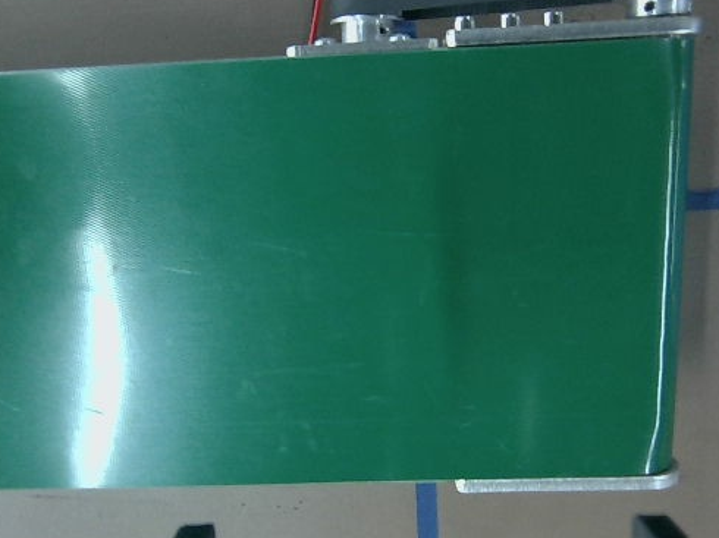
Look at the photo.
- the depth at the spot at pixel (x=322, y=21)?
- The spot at pixel (x=322, y=21) sits about 0.285 metres away.
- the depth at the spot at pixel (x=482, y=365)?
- The spot at pixel (x=482, y=365) sits about 0.239 metres away.
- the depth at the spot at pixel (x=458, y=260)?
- The spot at pixel (x=458, y=260) sits about 0.233 metres away.
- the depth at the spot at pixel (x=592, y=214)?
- The spot at pixel (x=592, y=214) sits about 0.227 metres away.
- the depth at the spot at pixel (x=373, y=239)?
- The spot at pixel (x=373, y=239) sits about 0.234 metres away.
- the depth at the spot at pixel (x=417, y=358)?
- The spot at pixel (x=417, y=358) sits about 0.240 metres away.
